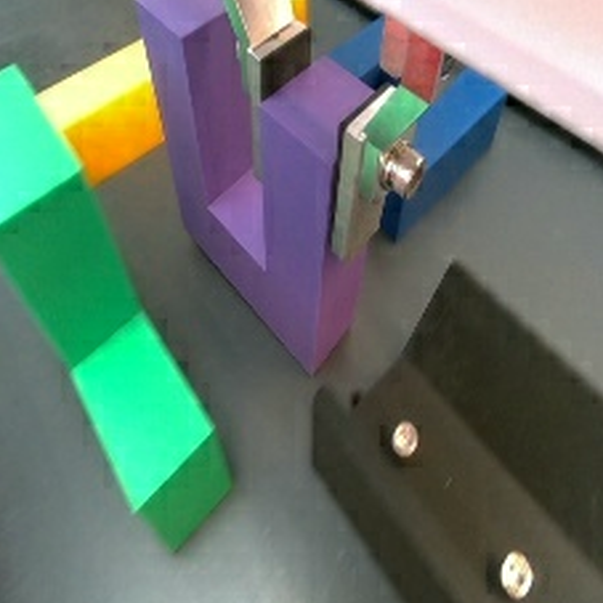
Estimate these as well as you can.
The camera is 0.177 metres above the table.
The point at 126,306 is 0.051 metres above the table.
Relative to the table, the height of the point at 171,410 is 0.045 metres.
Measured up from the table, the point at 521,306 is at 0.000 metres.
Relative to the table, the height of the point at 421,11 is 0.142 metres.
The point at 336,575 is 0.000 metres above the table.
